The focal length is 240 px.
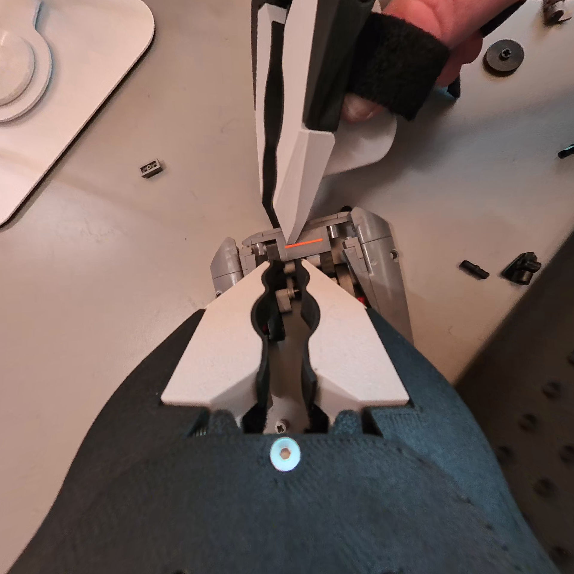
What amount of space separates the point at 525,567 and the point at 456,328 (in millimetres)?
135

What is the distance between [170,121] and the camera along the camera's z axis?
186 mm

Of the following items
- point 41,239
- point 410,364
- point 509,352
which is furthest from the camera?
point 41,239

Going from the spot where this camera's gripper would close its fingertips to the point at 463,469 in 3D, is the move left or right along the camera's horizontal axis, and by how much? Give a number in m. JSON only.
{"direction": "right", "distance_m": 0.037}

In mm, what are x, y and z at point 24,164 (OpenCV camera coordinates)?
(-207, -97, 190)

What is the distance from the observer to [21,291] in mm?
185

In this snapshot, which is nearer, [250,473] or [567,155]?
[250,473]

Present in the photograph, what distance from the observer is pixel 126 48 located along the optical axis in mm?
191

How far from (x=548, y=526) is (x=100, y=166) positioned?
0.356 m

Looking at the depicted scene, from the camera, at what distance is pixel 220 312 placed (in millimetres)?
93

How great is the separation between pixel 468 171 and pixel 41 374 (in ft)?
1.097

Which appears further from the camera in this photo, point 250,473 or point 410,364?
point 410,364

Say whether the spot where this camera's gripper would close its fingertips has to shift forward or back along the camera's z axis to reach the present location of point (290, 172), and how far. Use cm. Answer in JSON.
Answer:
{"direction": "back", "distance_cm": 4.4}

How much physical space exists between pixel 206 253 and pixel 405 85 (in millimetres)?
142

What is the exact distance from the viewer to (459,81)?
0.161 m

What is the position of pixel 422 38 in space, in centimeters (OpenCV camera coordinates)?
(4.5, -8.2, 8.0)

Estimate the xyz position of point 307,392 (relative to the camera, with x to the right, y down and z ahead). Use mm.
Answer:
(7, 35, 79)

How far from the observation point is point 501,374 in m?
0.135

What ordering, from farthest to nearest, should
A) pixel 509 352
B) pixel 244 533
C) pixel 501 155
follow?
pixel 501 155 > pixel 509 352 > pixel 244 533

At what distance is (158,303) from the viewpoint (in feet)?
0.571

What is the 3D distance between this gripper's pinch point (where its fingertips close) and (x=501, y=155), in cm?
16.0

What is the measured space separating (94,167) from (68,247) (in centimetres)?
6.5

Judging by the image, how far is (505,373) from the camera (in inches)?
5.27

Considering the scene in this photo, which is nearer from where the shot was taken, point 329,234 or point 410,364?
point 410,364

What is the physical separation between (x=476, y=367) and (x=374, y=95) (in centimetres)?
15.5

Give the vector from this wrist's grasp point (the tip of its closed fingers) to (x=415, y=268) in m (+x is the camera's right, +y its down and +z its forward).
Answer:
(0.085, 0.003, 0.008)

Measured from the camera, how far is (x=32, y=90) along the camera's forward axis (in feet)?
0.622
